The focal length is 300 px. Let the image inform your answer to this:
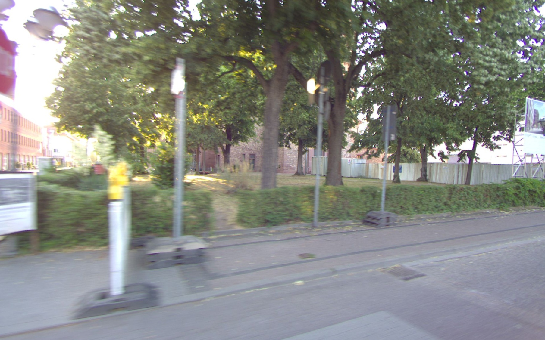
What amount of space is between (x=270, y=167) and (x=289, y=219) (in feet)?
4.44

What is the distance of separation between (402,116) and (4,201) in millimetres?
20559

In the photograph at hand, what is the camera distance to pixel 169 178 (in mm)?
13254

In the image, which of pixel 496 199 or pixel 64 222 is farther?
pixel 496 199

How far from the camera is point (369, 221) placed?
7658 millimetres

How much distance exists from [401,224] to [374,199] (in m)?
1.06

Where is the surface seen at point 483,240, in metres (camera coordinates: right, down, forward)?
(4.60, 1.48, 6.42)

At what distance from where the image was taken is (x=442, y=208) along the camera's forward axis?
383 inches

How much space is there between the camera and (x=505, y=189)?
1136 cm

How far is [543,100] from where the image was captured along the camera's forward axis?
18.8 meters

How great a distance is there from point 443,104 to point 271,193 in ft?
39.2

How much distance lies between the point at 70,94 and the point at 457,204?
1943 cm

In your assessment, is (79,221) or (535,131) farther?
(535,131)

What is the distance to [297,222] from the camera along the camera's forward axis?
702 cm

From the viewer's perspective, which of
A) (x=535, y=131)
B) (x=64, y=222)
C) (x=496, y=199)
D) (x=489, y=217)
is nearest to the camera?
(x=64, y=222)

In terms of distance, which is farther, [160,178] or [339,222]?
[160,178]

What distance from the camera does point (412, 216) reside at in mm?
8743

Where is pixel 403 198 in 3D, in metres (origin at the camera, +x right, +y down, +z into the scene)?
(4.02, 0.83, 9.02)

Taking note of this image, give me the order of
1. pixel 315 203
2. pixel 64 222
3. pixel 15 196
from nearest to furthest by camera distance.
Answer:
pixel 15 196 < pixel 64 222 < pixel 315 203

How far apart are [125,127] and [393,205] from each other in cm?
1559

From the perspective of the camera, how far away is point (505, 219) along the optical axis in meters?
8.84

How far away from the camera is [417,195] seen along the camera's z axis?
9.24m

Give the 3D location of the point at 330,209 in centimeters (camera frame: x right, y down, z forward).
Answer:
(152, 100, 773)
